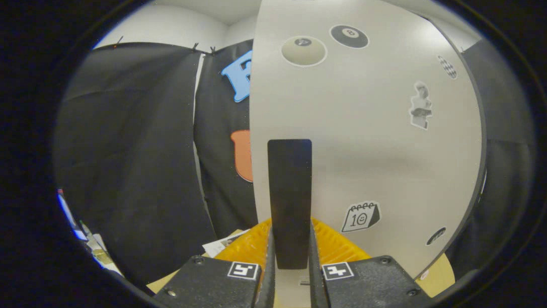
> Determine whether the white cabinet door at (x=381, y=140) is located at a distance greater than 24 centimetres from the camera. Reply YES or NO.
NO
> Looking at this photo, is the long dark handle at (x=290, y=203) or point (x=227, y=151) farther from where the picture was taken? Use a full sentence.
Of the long dark handle at (x=290, y=203) and point (x=227, y=151), the more remote from the camera is point (x=227, y=151).
> Quick one: how much further out is point (x=214, y=50) than point (x=393, y=160) (centimetres)? Use a full sentence.
Taking point (x=393, y=160) as the reference, point (x=214, y=50) is farther away by 77.3 centimetres.
> How far are the white cabinet door at (x=381, y=140) and the long dark handle at (x=290, y=203) from each other (centimetres)? Use a full sentence.
Going straight from the white cabinet door at (x=381, y=140) to the long dark handle at (x=290, y=203) covers 12.5 centimetres.
> For the log: distance between point (x=226, y=157) and point (x=214, y=50) (centimetres)? Tell me briefly.
Straight-line distance, point (x=226, y=157) to point (x=214, y=50): 94.8 centimetres.
